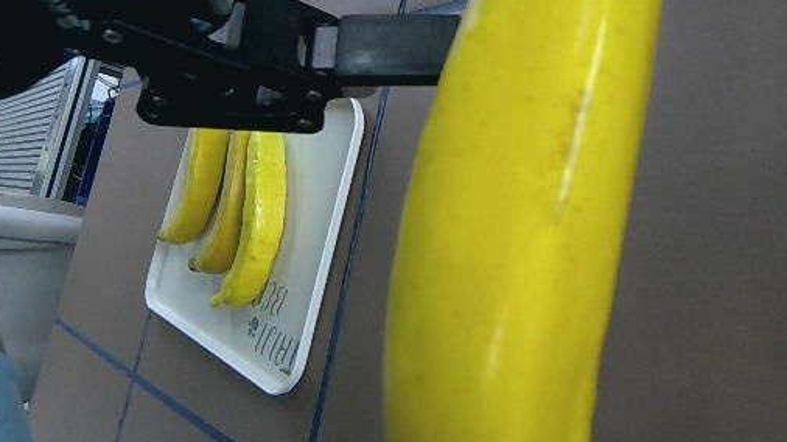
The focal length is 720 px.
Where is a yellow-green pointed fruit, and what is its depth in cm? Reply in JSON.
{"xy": [515, 207], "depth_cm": 11.3}
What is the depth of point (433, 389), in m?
0.112
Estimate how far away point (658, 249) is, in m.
0.386
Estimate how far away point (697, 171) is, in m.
0.381
